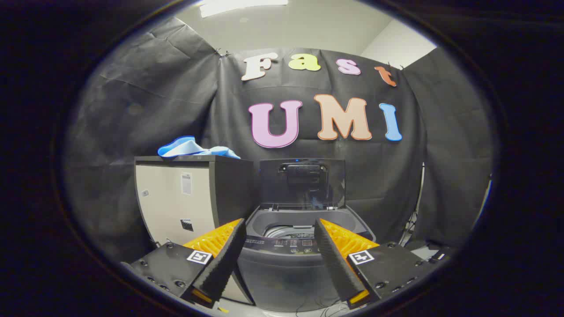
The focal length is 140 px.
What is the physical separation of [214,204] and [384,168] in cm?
90.3

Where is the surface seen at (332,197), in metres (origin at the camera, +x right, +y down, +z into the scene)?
(0.199, 0.157, 0.555)

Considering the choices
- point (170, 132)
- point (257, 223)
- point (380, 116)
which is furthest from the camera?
point (380, 116)

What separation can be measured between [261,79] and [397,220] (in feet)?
4.925

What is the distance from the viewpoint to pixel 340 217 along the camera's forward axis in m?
0.485

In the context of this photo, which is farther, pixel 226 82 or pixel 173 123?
pixel 226 82

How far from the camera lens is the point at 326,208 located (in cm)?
55.4

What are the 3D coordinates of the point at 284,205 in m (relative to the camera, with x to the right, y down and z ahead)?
(0.002, 0.195, 0.571)

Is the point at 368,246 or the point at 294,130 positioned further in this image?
the point at 294,130

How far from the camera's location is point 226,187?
34.4 centimetres

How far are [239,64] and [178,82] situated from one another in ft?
1.747

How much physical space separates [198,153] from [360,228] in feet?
1.640

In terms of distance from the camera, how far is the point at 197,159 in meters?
0.278

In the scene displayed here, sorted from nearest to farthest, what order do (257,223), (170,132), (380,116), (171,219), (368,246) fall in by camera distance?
1. (368,246)
2. (171,219)
3. (257,223)
4. (170,132)
5. (380,116)

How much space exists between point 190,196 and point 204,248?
0.924 ft

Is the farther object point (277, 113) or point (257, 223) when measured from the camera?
point (277, 113)

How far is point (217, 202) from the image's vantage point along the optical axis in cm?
29.6

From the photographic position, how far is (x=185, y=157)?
271 millimetres

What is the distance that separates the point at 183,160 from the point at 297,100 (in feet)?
2.440

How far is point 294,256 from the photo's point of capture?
26.3cm

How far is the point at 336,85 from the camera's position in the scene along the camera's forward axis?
76.3 cm

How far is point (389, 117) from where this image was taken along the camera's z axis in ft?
2.389

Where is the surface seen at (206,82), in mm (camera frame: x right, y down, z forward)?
(-546, -663, 747)
